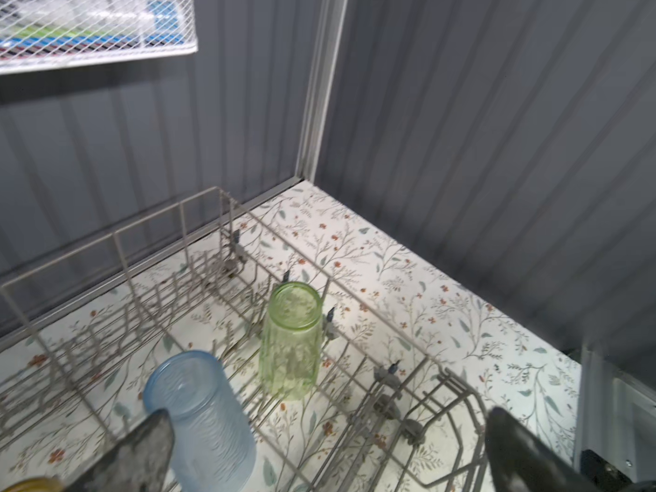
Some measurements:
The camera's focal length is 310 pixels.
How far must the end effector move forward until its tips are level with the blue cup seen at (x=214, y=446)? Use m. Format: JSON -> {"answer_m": 0.112}
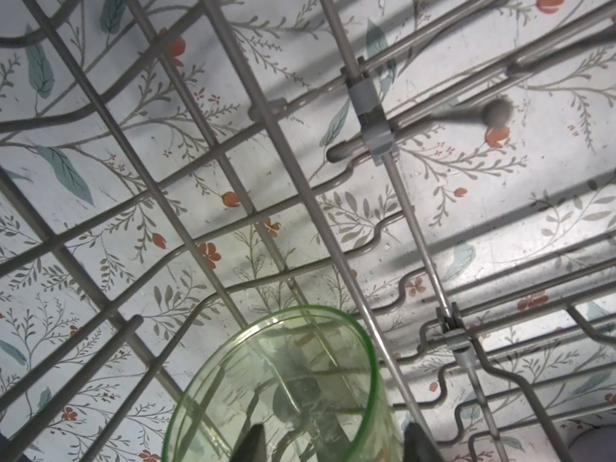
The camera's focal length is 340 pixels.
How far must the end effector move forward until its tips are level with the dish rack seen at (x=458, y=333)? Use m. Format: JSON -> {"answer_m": 0.065}
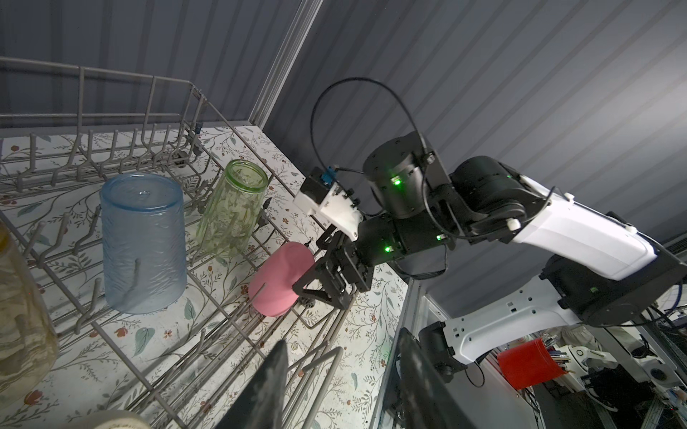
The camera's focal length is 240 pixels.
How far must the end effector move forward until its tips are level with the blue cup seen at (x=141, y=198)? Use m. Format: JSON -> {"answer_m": 0.156}
